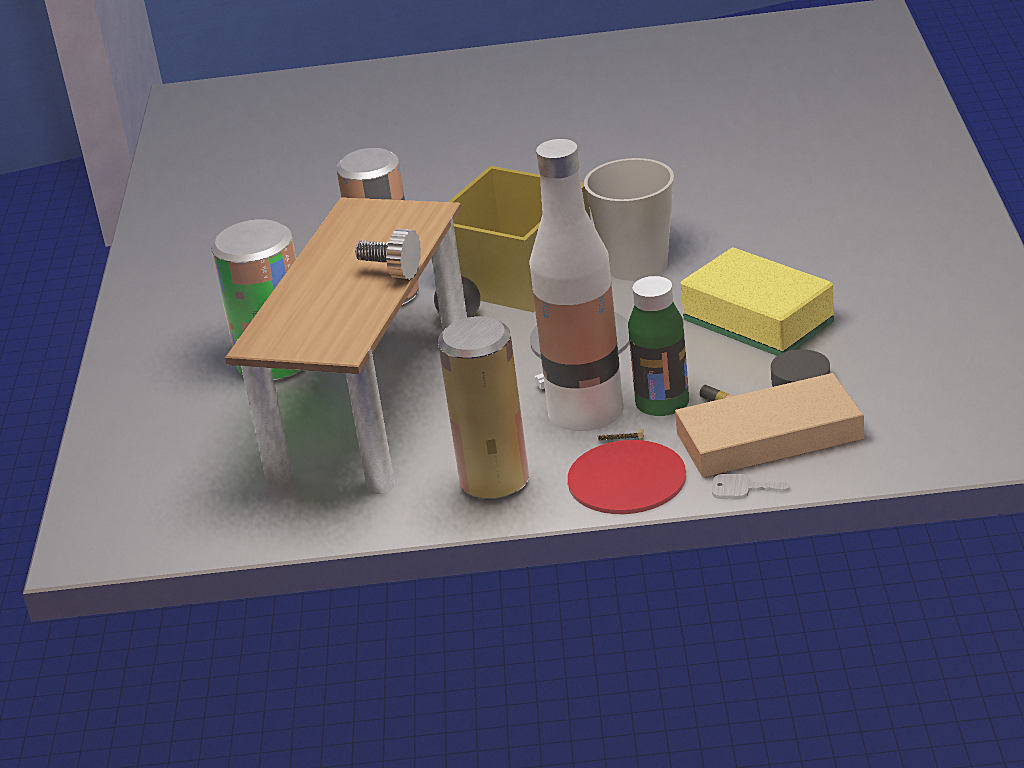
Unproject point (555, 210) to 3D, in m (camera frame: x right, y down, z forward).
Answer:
(0.032, -0.128, 1.560)

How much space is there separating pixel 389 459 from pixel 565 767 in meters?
1.151

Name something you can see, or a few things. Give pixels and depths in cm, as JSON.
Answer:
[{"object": "cup", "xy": [632, 214], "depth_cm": 178.5}, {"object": "sponge", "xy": [757, 301], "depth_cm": 170.8}]

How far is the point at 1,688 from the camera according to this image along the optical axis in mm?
2912

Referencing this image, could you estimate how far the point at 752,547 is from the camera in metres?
2.988

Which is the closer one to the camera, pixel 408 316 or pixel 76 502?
pixel 76 502

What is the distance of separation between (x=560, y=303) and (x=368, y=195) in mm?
261

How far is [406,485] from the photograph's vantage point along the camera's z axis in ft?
5.298

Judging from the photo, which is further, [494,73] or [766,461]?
[494,73]

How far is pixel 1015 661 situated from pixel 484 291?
1.210 m

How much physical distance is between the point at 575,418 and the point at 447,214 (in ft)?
0.660

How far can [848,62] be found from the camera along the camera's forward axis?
214.6cm

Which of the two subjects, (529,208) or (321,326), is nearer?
(321,326)

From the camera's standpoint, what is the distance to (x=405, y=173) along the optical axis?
6.725 ft

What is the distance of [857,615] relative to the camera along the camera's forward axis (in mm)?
2841

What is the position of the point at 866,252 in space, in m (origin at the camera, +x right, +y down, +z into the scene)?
(0.306, -0.113, 1.828)

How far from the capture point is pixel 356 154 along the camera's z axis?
1.795 metres

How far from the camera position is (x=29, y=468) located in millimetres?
3361
